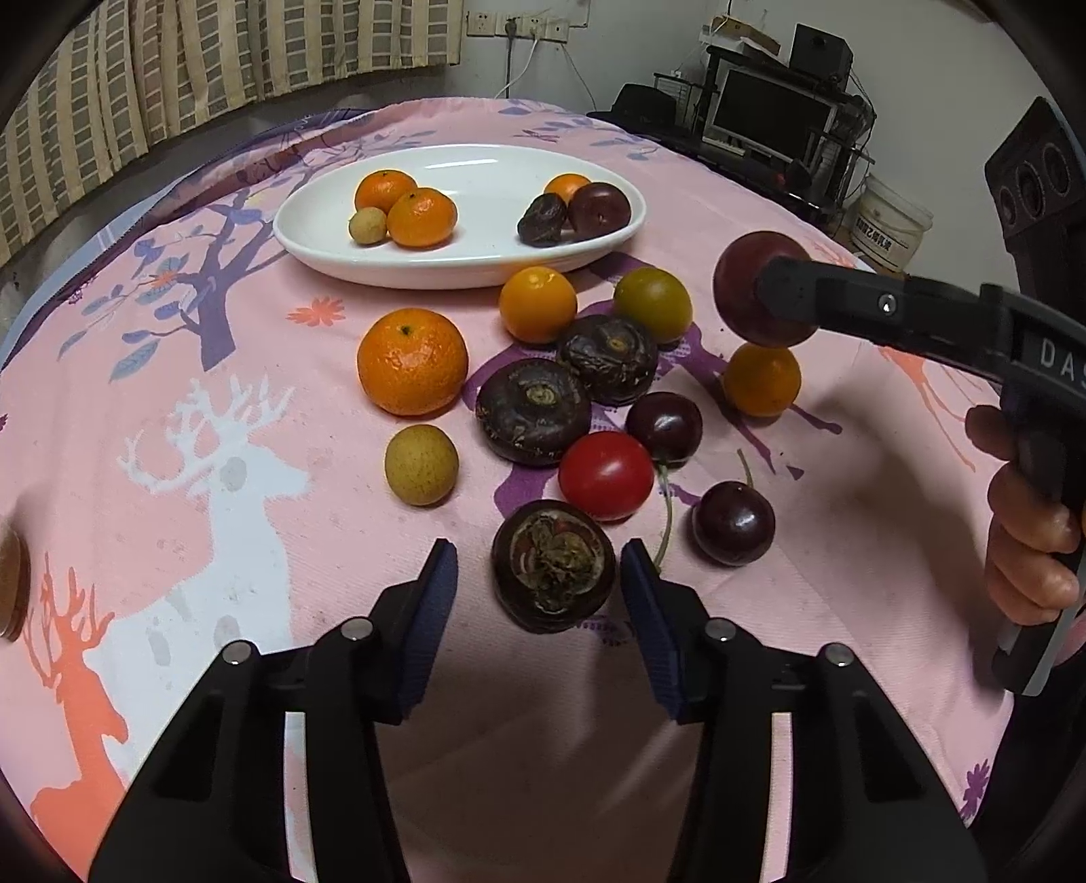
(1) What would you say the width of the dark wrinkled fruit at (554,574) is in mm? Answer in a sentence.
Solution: The dark wrinkled fruit at (554,574) is approximately 37 millimetres in width.
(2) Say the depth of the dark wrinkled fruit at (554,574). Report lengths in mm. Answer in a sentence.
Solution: The depth of the dark wrinkled fruit at (554,574) is 110 millimetres.
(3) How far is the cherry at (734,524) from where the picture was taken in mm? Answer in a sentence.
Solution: Along the camera's viewing axis, the cherry at (734,524) is 121 millimetres out.
